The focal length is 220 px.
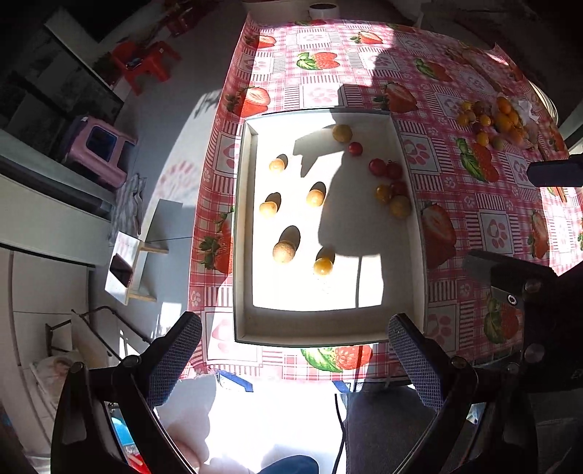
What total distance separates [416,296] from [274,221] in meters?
0.193

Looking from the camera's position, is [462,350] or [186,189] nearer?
[462,350]

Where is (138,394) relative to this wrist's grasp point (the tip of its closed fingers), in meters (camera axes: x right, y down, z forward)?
(-0.048, 0.011, -0.084)

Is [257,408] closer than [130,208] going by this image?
Yes

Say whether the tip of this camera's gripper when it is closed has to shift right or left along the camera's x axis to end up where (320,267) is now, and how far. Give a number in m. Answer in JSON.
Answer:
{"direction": "right", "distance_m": 0.029}

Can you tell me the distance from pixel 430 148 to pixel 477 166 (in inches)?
3.59

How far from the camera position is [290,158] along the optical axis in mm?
287

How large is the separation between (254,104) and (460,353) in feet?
1.589

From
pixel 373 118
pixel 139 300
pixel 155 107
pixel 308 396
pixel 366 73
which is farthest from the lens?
pixel 155 107

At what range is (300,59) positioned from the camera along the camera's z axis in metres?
0.335

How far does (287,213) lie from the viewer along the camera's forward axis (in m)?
0.273

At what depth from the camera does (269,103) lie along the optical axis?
31.8 cm

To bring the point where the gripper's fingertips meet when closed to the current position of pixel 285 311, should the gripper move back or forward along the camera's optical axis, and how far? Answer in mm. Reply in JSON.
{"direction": "forward", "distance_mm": 121}

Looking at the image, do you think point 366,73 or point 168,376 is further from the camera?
point 366,73

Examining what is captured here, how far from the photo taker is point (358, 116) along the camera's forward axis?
10.42 inches

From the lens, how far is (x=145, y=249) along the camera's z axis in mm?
791

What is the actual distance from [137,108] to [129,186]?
0.804m

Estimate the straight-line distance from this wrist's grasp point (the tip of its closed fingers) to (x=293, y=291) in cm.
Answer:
12.5

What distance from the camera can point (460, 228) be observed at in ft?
0.792

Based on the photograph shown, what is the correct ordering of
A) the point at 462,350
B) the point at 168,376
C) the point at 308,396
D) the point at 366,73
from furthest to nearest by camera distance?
the point at 308,396 → the point at 366,73 → the point at 462,350 → the point at 168,376

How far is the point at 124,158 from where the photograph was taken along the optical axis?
1098 millimetres

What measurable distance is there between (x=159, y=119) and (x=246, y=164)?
54.56 inches

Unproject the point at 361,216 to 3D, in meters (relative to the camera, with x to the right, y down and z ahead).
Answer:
(0.081, -0.039, 0.259)

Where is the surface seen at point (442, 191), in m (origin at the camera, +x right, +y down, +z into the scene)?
(0.204, -0.079, 0.254)

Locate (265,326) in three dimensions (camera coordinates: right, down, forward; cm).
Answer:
(-3.3, 9.1, 25.1)

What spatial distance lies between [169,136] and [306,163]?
1212 mm

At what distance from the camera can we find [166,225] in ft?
3.089
